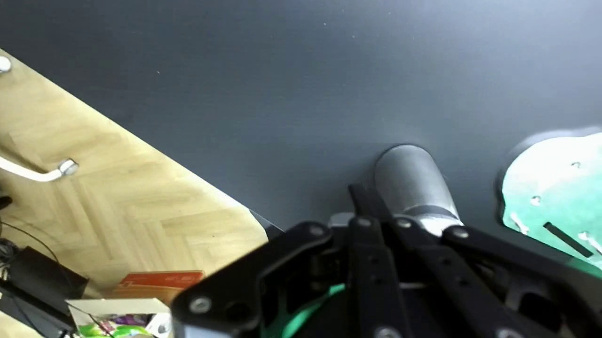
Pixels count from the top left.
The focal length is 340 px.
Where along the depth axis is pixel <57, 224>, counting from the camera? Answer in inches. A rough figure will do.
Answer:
Roughly 67 inches from the viewpoint.
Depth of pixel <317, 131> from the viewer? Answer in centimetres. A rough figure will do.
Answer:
Depth: 56 centimetres.
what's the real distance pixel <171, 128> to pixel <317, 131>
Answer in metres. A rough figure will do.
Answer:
About 0.26 metres apart.
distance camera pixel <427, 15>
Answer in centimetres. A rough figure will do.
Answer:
Roughly 48 centimetres from the viewpoint.
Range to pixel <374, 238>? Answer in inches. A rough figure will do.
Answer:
Looks like 5 inches.
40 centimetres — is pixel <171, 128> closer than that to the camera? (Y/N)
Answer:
N
